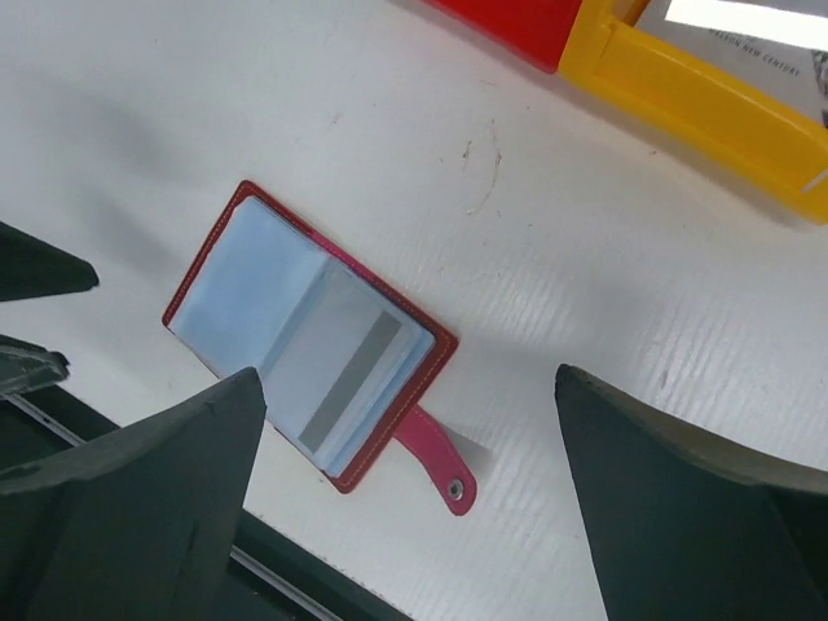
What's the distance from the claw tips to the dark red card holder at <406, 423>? ~11.5 cm.
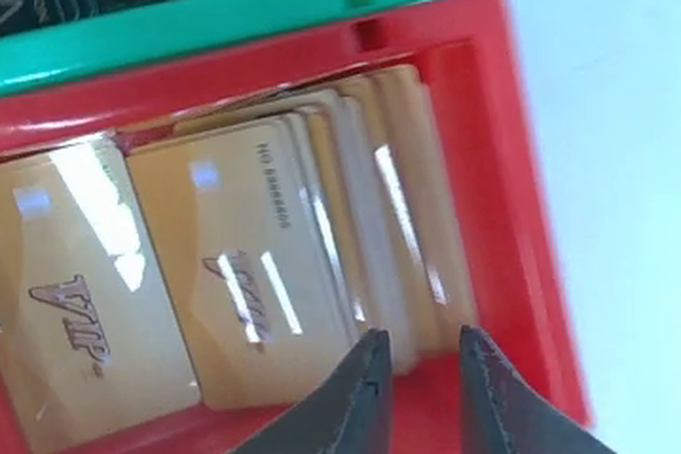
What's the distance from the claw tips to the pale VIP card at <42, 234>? ~13.5 cm.
